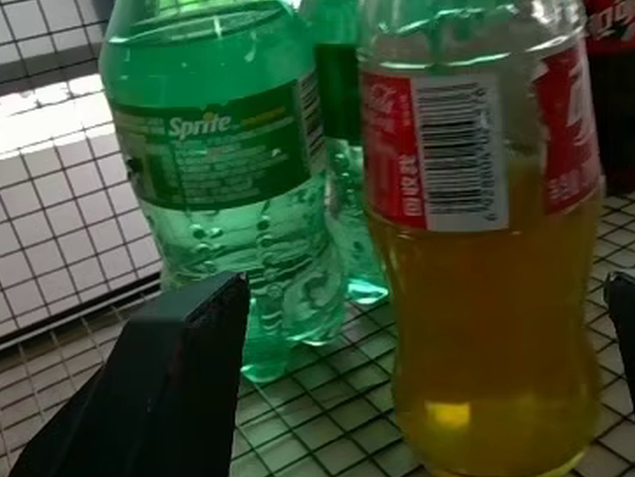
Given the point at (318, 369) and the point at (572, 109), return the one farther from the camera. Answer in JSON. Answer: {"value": "point at (318, 369)"}
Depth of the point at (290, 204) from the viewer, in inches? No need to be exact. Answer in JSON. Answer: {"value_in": 8}
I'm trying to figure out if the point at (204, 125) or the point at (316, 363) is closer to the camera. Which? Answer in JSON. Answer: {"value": "point at (204, 125)"}
